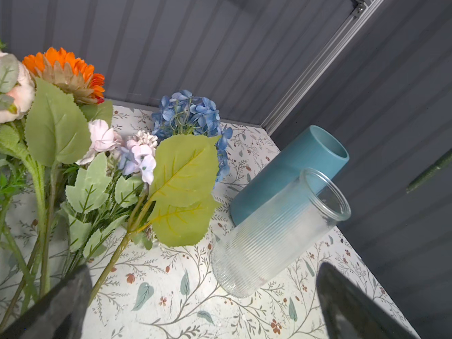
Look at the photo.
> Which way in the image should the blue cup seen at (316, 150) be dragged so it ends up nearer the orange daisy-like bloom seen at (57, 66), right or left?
Left.
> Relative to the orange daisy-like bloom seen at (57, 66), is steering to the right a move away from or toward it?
Away from.
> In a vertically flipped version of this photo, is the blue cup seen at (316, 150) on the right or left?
Right.
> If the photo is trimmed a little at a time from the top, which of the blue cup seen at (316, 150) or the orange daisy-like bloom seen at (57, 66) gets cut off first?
The orange daisy-like bloom.
